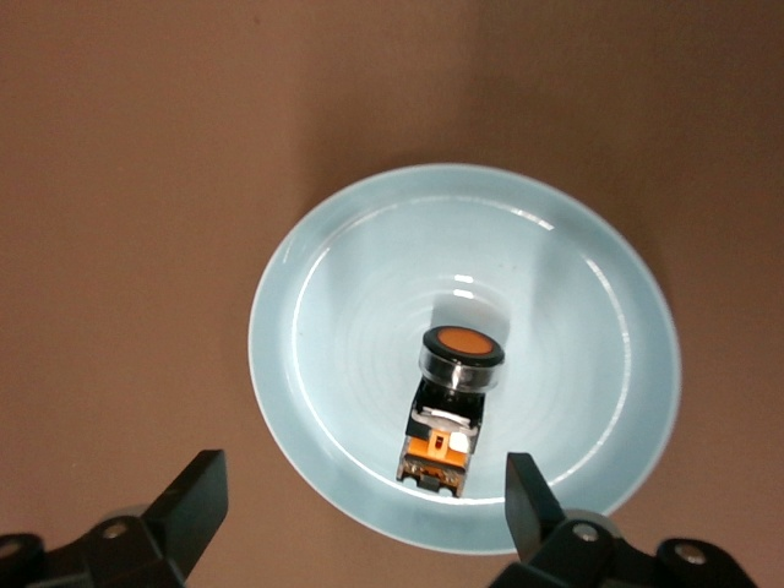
The end effector reaches the pale blue plate at <344, 369> with its fingertips after moving 0.6 inches to the left, 0.9 inches up and 2.6 inches forward.
As shown by the wrist cam, the gripper reaches the orange switch at <450, 406> in aim by moving up.
The image puts the orange switch at <450, 406> at a depth of 7.5 inches.
Measured against the claw, the orange switch at <450, 406> lies right.
